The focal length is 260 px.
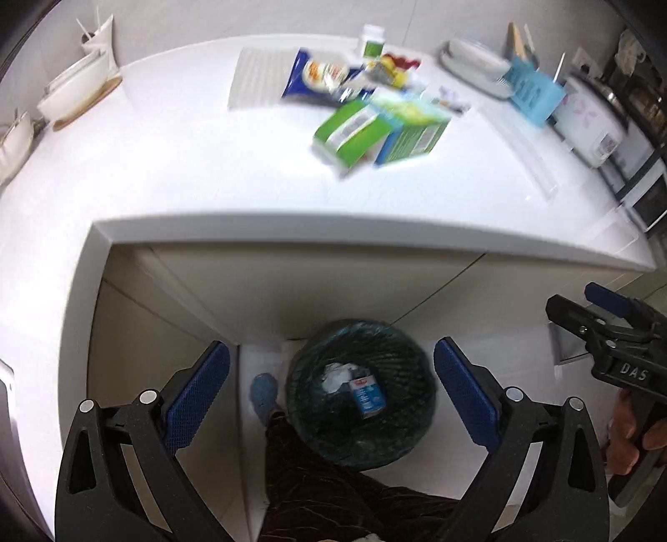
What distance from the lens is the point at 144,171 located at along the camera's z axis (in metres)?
0.171

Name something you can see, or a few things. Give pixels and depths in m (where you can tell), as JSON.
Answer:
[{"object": "dish rack", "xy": [475, 62]}, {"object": "white counter", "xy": [208, 174], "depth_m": 0.173}, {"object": "rice cooker", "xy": [591, 121]}, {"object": "blue holder", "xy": [532, 90]}, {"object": "blue slipper", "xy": [263, 392], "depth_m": 0.800}, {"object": "wooden board", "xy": [94, 102]}]

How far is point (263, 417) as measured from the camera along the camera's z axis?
0.762m

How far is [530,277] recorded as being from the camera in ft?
1.127

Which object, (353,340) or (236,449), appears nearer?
(353,340)

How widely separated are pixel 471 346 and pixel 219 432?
1.032m

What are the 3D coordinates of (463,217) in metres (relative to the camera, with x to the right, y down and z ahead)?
(0.109, -0.046, 0.187)

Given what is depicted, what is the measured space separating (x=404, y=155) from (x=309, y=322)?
0.403m

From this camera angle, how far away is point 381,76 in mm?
268

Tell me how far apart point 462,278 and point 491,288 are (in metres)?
0.100

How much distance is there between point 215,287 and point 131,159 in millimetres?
202

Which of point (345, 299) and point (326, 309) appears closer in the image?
point (345, 299)

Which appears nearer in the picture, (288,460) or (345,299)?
(345,299)

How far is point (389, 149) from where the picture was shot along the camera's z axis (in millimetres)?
176

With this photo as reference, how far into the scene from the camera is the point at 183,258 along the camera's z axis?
24.8cm

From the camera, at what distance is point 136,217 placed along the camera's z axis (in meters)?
0.152

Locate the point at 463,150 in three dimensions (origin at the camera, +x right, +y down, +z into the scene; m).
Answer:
(0.146, -0.136, 0.233)

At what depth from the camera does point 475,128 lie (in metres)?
0.267
